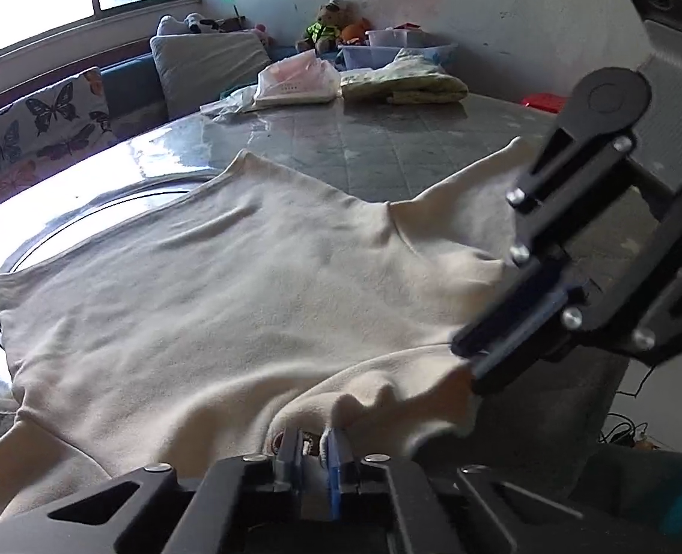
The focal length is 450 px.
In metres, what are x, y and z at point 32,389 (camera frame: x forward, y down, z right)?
(0.193, 0.056, -0.165)

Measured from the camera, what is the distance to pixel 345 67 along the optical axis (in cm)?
186.9

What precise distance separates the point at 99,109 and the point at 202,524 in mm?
2022

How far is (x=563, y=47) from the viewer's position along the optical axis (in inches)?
55.25

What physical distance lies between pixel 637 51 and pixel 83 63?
2.505 m

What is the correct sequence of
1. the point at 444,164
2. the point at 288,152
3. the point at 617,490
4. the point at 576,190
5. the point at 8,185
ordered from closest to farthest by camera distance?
the point at 576,190, the point at 617,490, the point at 444,164, the point at 288,152, the point at 8,185

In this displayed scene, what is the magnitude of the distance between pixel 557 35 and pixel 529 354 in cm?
175.0

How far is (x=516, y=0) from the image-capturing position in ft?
4.664

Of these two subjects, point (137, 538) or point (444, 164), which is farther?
point (444, 164)

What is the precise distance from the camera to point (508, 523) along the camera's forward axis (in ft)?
0.220

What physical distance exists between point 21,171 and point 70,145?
0.766ft

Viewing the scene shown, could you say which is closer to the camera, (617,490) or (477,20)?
(617,490)

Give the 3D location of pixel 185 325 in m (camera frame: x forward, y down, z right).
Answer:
(0.252, 0.027, -0.092)

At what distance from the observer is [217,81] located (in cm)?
192.7

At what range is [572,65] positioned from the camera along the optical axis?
1.415m

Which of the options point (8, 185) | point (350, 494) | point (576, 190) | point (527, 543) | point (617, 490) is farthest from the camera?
point (8, 185)

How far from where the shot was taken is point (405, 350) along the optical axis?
0.645ft

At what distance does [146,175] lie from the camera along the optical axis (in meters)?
0.483

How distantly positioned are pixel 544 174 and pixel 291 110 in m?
0.541

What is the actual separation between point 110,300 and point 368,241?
185mm

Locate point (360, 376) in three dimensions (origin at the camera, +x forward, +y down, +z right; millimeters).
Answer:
(185, 42, 9)

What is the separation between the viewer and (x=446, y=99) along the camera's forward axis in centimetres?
62.5
